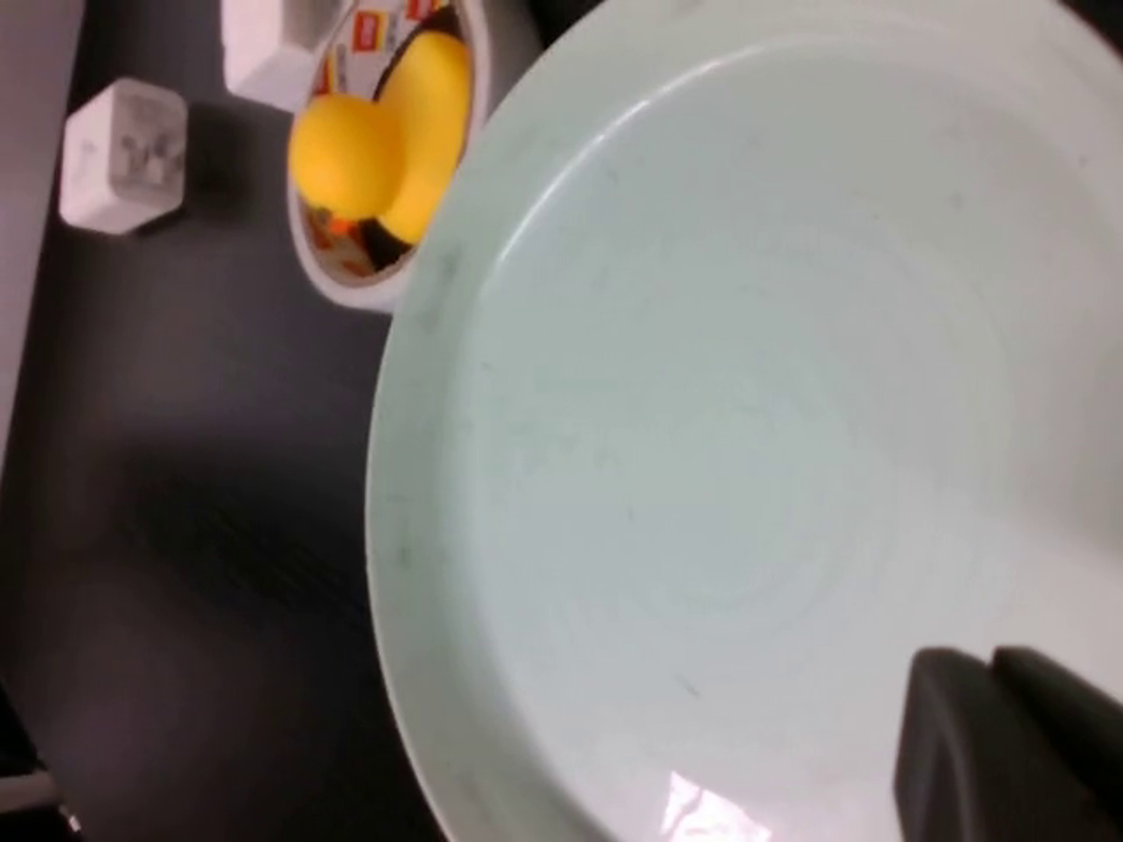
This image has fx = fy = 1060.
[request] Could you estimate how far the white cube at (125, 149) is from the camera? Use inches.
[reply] 15.9 inches.
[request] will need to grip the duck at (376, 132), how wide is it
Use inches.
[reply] 1.7 inches.
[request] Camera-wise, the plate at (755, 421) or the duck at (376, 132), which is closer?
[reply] The plate.
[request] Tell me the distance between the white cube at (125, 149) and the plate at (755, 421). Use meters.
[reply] 0.295 meters.
